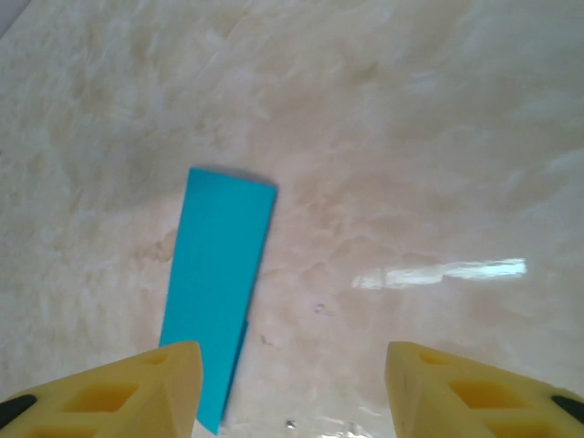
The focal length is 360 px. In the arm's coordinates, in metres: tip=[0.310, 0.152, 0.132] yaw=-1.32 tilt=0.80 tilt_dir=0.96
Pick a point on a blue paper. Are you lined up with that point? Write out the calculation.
Blue paper: at (224, 225)
Going straight down, the gripper lands at: (419, 311)
Offset right in the image ≈ -0.145 m
Offset up in the image ≈ 0.058 m
Image right, in the arm's axes = (cos(yaw), sin(yaw)) = (cos(-1.32), sin(-1.32)) = (0.248, -0.969)
Image up, in the arm's axes = (-sin(yaw), cos(yaw)) = (0.969, 0.248)
Move = offset right × image right + offset up × image up = -0.145 × (0.248, -0.969) + 0.058 × (0.969, 0.248) = (0.020, 0.155) m
Goal = tip + move = (0.310, 0.152) + (0.020, 0.155) = (0.330, 0.307) m
Distance to move = √(0.020² + 0.155²) = 0.156 m
Lined up (within 0.02 m)? 0.156 ≥ 0.02, so no
